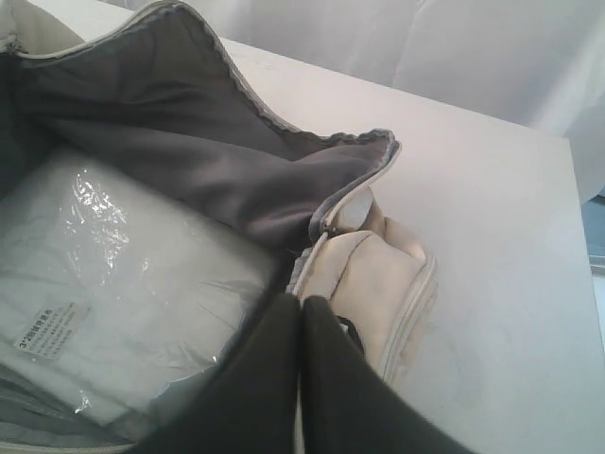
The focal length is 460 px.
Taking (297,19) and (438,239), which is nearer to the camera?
(438,239)

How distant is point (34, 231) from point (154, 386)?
6.37 inches

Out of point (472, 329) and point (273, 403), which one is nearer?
point (273, 403)

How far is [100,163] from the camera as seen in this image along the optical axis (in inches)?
16.78

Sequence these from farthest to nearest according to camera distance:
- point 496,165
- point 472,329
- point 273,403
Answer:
point 496,165
point 472,329
point 273,403

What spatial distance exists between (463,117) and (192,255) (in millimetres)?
453

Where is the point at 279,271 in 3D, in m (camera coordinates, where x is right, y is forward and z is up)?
(-0.019, 0.404, -0.057)

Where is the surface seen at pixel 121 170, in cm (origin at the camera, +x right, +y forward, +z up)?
(-15.9, 41.3, 3.2)

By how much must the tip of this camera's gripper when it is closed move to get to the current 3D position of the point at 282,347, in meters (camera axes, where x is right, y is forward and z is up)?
(-0.003, -0.031, 0.005)

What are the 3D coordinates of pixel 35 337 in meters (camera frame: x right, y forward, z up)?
(-0.185, 0.327, -0.091)

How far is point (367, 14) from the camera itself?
0.667 meters

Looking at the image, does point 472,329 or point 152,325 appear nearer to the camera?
point 152,325

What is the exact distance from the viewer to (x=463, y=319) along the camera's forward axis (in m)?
0.478

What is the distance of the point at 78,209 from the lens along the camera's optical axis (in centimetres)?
39.7

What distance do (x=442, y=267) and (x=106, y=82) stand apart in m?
0.381

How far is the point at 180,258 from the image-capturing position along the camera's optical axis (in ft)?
1.276

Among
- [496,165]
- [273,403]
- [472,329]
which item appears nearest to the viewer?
[273,403]

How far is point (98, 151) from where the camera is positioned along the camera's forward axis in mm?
404

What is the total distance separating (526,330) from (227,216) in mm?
329

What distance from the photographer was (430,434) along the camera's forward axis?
6.4cm

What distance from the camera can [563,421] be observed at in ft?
1.410

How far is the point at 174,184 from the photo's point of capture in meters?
0.391

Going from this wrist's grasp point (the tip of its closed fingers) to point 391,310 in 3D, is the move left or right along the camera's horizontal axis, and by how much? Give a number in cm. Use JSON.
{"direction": "right", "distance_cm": 6.1}

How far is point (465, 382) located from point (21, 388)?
36.5 cm

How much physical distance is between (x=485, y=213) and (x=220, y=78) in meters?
0.347

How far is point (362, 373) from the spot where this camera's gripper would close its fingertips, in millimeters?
40

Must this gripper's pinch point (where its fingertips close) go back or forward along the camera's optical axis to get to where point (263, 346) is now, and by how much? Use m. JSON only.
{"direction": "back", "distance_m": 0.031}
